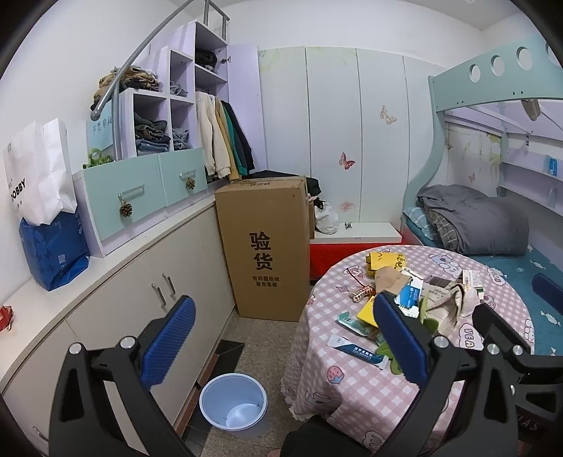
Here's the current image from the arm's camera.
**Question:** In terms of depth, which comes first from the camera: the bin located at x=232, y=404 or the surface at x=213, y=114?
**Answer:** Looks like the bin located at x=232, y=404.

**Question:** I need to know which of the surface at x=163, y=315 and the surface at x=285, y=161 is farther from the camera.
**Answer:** The surface at x=285, y=161 is further.

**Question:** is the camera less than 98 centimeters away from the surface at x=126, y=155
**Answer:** Yes

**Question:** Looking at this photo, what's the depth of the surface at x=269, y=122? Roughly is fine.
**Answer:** The camera is 147 centimeters from the surface at x=269, y=122.

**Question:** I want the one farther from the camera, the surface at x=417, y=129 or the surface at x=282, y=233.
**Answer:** My answer is the surface at x=417, y=129.

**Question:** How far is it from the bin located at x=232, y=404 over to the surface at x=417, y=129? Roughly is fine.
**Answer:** Somewhere around 204 centimeters.

